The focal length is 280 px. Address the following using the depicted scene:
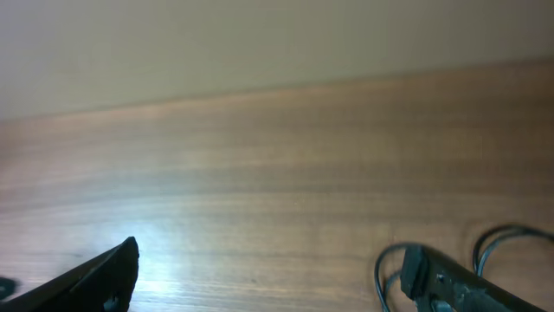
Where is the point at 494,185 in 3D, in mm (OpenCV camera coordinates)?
(312, 43, 394)

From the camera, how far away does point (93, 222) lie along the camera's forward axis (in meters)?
0.49

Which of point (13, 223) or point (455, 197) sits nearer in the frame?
point (455, 197)

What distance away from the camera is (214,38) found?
0.49 metres

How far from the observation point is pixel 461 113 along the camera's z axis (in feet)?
1.53

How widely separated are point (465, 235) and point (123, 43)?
62.8 centimetres

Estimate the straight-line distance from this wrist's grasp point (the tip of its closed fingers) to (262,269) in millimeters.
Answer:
324

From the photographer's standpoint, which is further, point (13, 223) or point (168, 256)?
point (13, 223)

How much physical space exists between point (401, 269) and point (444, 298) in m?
0.32

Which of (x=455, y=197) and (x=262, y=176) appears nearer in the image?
(x=455, y=197)

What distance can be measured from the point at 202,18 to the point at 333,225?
39.1 cm

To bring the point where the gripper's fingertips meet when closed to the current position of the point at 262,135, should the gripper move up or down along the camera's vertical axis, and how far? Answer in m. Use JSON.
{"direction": "up", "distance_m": 0.071}

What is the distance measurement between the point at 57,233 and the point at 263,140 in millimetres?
404

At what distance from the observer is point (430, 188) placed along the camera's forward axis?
0.41 metres

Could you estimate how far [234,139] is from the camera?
534 mm

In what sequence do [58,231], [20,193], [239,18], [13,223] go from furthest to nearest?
[20,193] > [13,223] > [58,231] > [239,18]

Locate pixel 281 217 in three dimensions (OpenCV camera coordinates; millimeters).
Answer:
(11, 96, 430)

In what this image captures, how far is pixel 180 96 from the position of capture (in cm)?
61.4

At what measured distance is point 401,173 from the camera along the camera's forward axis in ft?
1.41

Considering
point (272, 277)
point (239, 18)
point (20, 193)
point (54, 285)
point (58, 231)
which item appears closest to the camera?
point (54, 285)

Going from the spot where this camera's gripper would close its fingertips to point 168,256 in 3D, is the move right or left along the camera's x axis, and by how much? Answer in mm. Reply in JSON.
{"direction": "left", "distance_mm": 164}

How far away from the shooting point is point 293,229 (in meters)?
0.42

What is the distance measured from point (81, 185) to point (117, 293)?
0.57 meters

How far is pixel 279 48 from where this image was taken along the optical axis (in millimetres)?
503

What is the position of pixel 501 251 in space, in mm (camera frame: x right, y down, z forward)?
(284, 121, 348)

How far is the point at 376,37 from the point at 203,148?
0.37m

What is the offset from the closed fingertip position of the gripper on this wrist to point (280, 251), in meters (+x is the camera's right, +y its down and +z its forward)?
(0.008, 0.103, 0.307)
